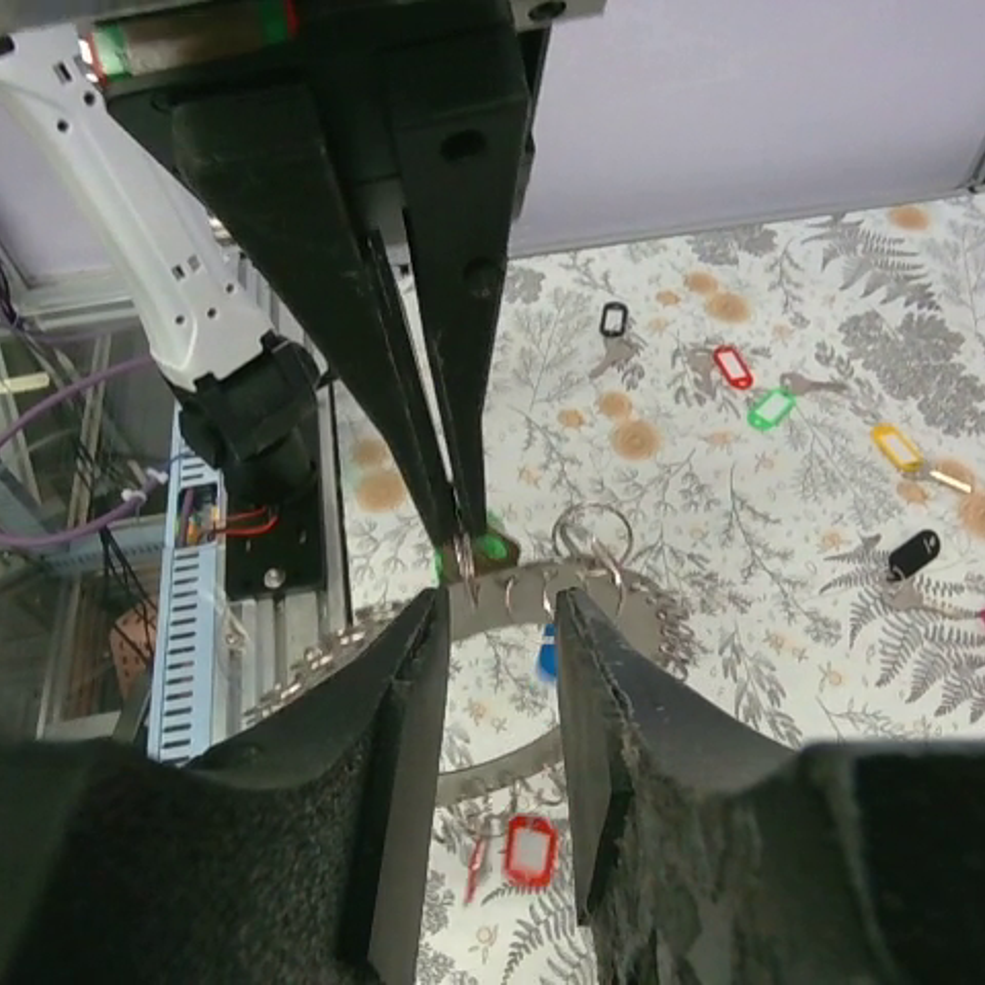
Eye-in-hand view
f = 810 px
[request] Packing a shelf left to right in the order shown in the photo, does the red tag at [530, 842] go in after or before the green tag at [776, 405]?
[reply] before
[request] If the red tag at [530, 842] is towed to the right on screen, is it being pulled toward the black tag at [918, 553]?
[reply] yes
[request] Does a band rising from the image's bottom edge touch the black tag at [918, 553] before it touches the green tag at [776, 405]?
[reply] yes
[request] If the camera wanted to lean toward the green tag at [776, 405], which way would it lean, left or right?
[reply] right
